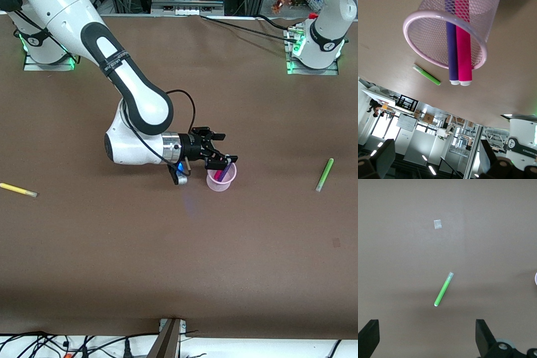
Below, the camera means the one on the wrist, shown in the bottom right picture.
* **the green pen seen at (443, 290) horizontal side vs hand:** right
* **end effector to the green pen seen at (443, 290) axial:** 40 centimetres
